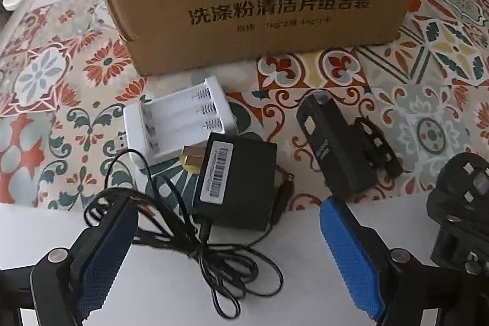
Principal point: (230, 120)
[request] Please state where the black power adapter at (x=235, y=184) is relative to the camera as three numbers (x, y, z) in meters, using axes x right, y down, z forward.
[reply] (0.004, 0.032, 0.148)
